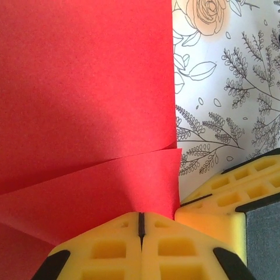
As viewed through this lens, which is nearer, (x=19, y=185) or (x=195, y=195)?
(x=19, y=185)

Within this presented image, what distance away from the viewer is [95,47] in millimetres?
85

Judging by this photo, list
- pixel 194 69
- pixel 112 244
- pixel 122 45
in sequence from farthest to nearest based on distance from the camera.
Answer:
1. pixel 194 69
2. pixel 122 45
3. pixel 112 244

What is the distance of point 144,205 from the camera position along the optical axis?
4.15 inches

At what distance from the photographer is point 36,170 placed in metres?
0.078

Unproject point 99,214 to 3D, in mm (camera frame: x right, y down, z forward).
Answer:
(-17, 30, 92)

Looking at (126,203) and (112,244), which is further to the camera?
(126,203)

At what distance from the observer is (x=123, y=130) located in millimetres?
96

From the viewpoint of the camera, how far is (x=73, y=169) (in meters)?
0.085

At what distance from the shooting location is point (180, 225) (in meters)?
0.077

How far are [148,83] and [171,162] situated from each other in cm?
4.0

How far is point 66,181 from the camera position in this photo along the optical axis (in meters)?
0.084

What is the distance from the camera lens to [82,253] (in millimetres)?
62

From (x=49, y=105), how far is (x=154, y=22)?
57 mm

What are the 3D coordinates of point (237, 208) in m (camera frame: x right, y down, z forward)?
(0.039, 0.028, 0.092)

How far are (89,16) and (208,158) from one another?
0.093 metres

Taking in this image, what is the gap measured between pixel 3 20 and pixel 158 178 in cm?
8.4
